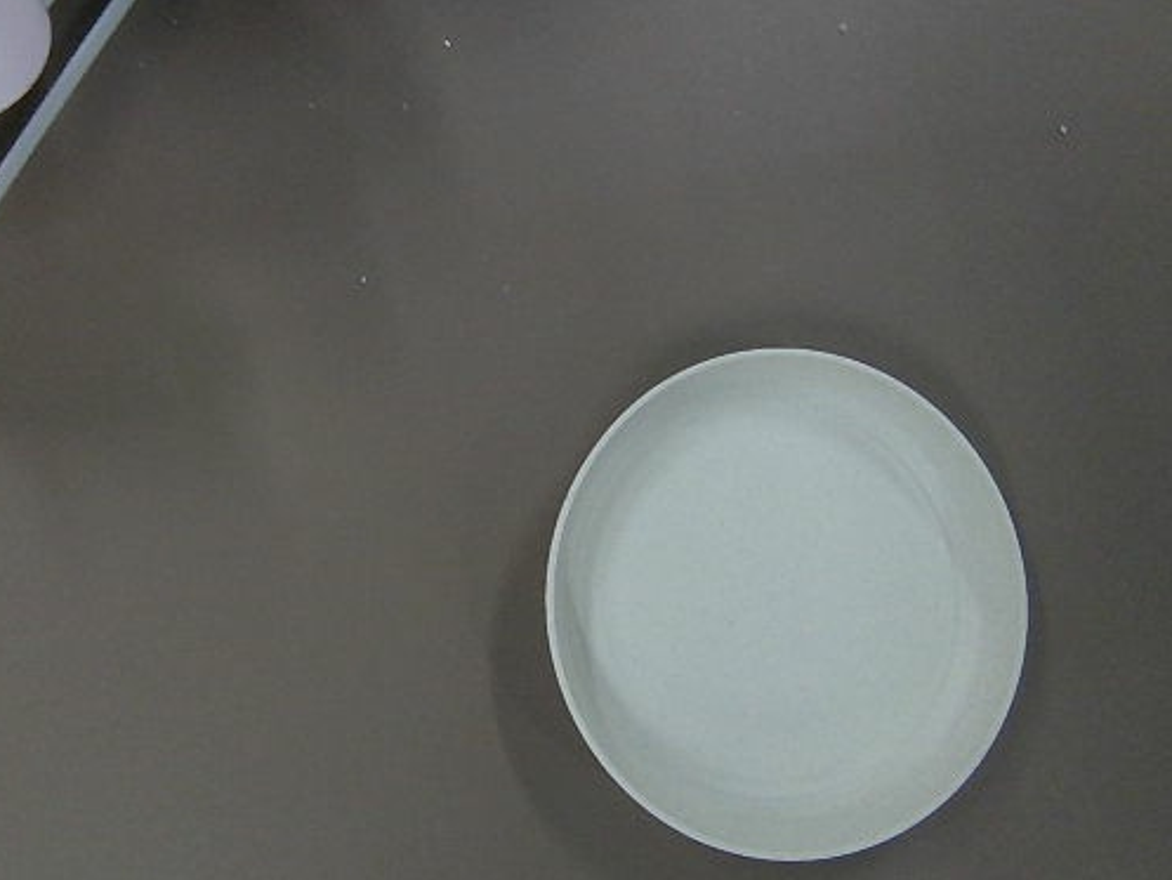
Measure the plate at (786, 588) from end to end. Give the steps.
Physical size ≈ 20.3 cm
Edge pixels: (787, 350), (787, 859)
Size in the image = 859 − 350 = 509 px
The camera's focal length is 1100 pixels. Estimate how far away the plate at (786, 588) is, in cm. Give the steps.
Depth = focal length × physical size / size in the image = 1100 × 20.3 / 509 = 43.9 cm
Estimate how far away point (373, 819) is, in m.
0.425
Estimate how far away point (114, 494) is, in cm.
42.7
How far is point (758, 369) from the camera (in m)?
0.450
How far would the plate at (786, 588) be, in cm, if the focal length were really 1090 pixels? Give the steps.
Depth = focal length × physical size / size in the image = 1090 × 20.3 / 509 = 43.5 cm
